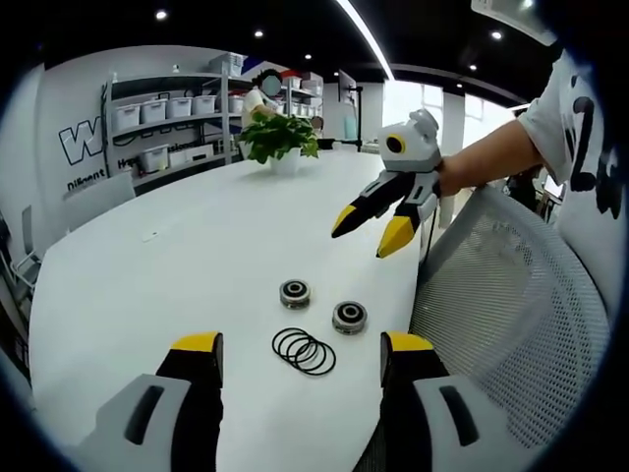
Operator: what is distance of point [311, 88] to the camera
Roughly is fine. Tell me briefly.
Robot: Looks like 355 centimetres.
Operator: depth of the wheels seen at [295, 292] relative to point [428, 179], how much more
Roughly is fine. Answer in a sentence.
Robot: The wheels seen at [295, 292] are 6 centimetres farther back.
Operator: What's the distance between the wheels seen at [295, 292] and point [151, 141]? Roughly is fine. Answer in a sentence.
Robot: My estimate is 280 centimetres.
